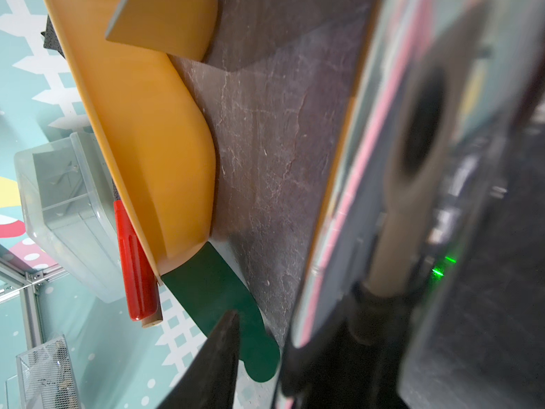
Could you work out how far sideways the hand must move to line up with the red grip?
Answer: Left by 0.136 m
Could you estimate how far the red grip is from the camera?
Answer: 0.226 m
